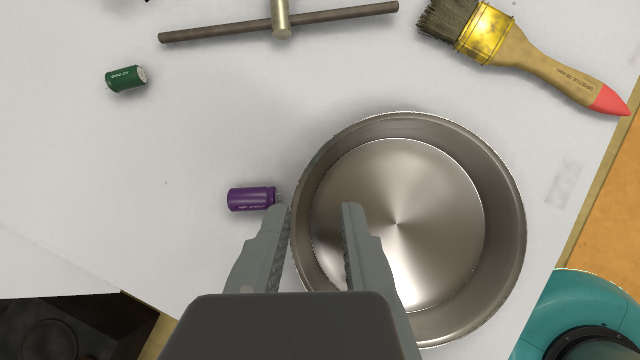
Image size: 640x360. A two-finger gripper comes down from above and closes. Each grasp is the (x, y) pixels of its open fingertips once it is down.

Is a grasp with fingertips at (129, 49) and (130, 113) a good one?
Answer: Yes

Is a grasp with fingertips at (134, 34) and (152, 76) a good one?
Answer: No

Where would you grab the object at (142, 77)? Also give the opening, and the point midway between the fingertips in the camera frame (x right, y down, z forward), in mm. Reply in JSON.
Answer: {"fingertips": [[123, 60], [136, 104]], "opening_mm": 38, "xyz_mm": [-150, -78, 246]}

